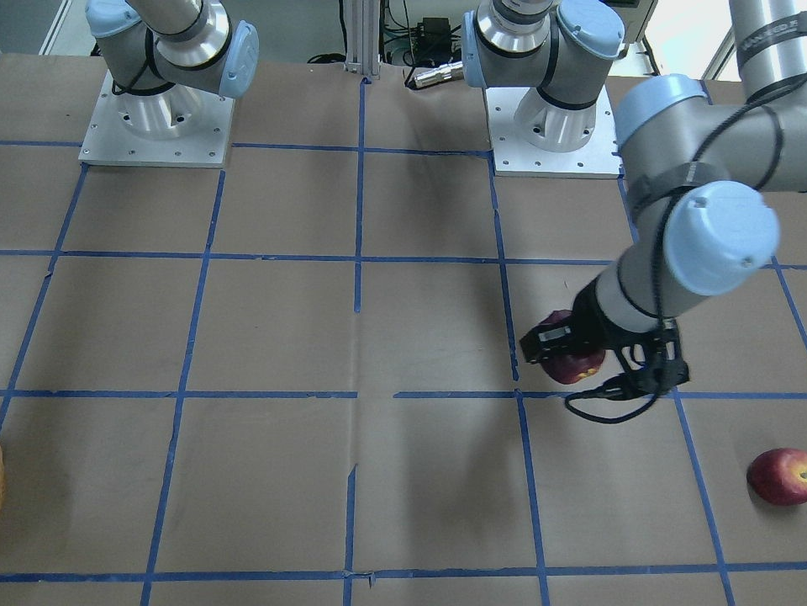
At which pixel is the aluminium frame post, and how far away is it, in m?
(361, 17), 1.090 m
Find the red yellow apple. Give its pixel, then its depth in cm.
(777, 475), 76.6 cm
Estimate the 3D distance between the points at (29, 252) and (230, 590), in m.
0.630
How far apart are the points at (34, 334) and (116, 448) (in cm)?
23.4
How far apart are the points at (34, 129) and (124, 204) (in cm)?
26.9
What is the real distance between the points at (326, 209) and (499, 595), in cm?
65.3
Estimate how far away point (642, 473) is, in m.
0.815
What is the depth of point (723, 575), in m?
0.754
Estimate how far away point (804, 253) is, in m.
1.022
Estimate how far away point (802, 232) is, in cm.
104.0
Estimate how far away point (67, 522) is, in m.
0.748
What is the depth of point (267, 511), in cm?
76.8
